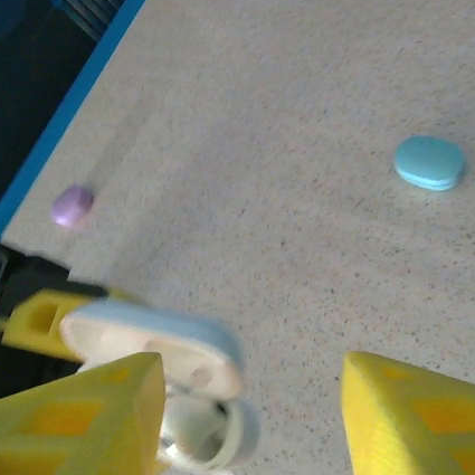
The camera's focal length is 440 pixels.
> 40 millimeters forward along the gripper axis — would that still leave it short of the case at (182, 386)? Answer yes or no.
no
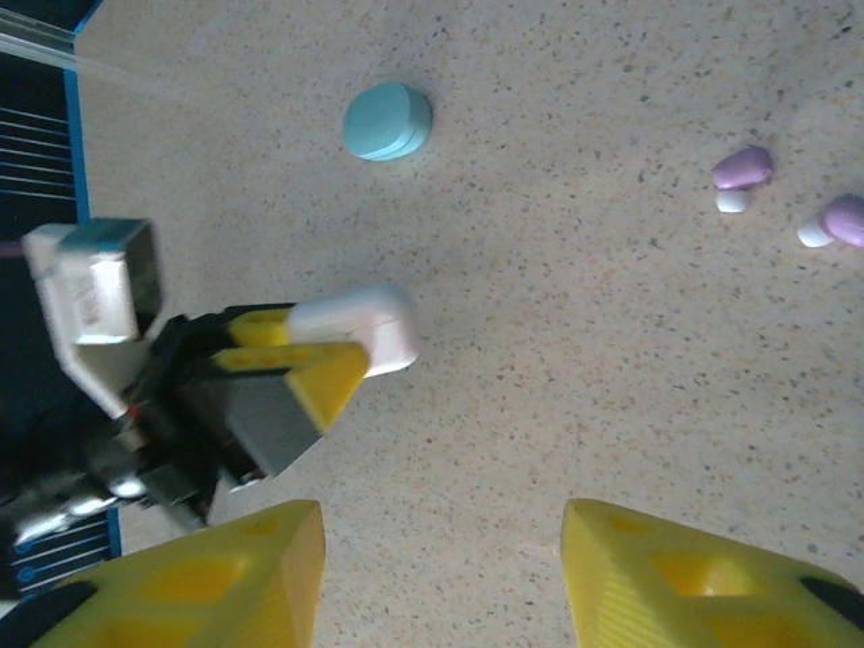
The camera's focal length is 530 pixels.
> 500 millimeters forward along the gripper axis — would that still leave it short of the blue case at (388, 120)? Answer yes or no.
no
